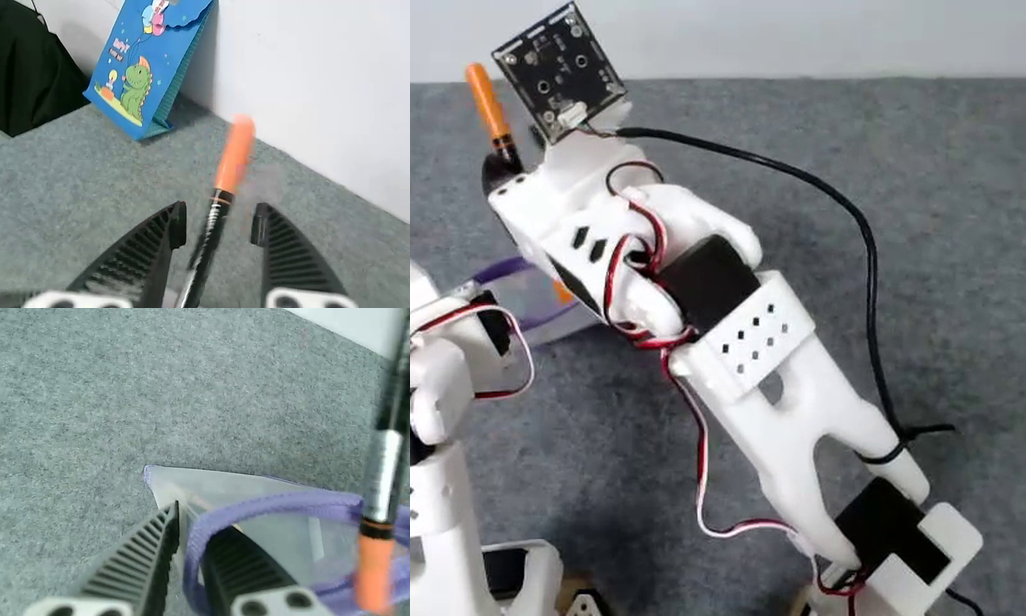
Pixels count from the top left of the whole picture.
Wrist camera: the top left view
Prompt: Please report the distance between the lens and the blue gift bag at (150, 64).
a. 51.0 centimetres
b. 157.9 centimetres
c. 74.3 centimetres
d. 108.3 centimetres
Response: a

Prompt: Work out how far the spot at (61, 173) is from the camera's viewpoint.
a. 47.2 centimetres
b. 29.7 centimetres
Response: a

Prompt: What is the Euclidean distance between the spot at (336, 224) and the blue gift bag at (150, 64)?
a. 6.3 centimetres
b. 39.4 centimetres
c. 21.4 centimetres
d. 11.7 centimetres
Response: b

